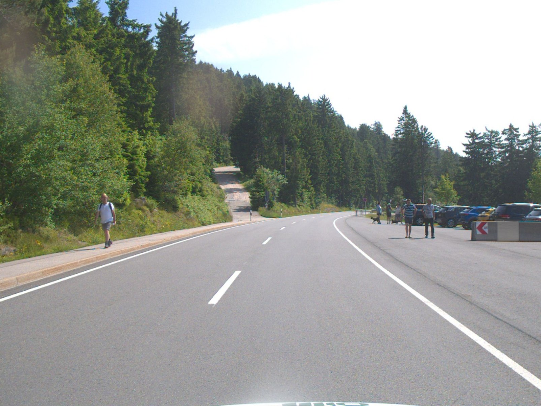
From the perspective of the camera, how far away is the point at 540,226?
23.0m

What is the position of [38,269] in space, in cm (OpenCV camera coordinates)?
(-483, 133, 1163)

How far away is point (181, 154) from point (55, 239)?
69.5ft

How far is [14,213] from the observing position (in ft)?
61.8

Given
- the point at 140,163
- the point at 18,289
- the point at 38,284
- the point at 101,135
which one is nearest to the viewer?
the point at 18,289

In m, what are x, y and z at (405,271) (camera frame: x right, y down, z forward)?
(3.06, 1.49, 12.27)

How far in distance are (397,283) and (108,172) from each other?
58.2 feet

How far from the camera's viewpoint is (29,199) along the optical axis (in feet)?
65.6

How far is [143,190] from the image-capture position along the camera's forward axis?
33.4 metres

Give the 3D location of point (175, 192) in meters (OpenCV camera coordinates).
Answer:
(-7.60, -0.84, 44.38)

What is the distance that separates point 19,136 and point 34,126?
25.4 inches

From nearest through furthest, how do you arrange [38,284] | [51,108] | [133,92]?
1. [38,284]
2. [51,108]
3. [133,92]

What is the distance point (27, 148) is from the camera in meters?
17.7

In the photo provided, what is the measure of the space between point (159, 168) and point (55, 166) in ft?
65.6

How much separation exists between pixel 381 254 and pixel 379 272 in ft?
14.5

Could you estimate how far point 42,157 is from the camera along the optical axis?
19222 mm

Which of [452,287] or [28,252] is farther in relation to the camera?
[28,252]

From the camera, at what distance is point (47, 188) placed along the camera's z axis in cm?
1850

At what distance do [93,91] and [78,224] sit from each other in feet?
19.6

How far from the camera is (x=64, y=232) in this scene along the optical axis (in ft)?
68.3

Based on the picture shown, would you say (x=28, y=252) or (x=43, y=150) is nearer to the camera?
(x=28, y=252)

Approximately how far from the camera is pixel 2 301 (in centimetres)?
876

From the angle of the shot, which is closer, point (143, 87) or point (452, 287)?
point (452, 287)
